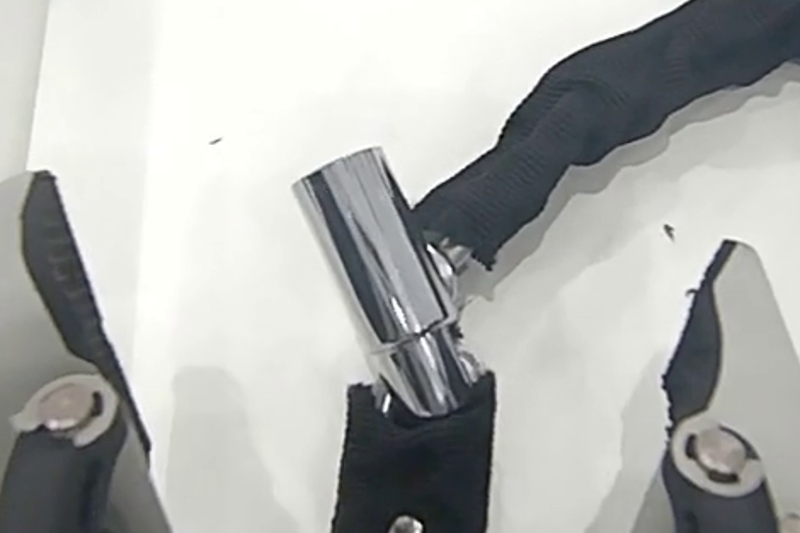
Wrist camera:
the chrome cylinder len: 2 inches.
depth of the chrome cylinder: 6 inches.
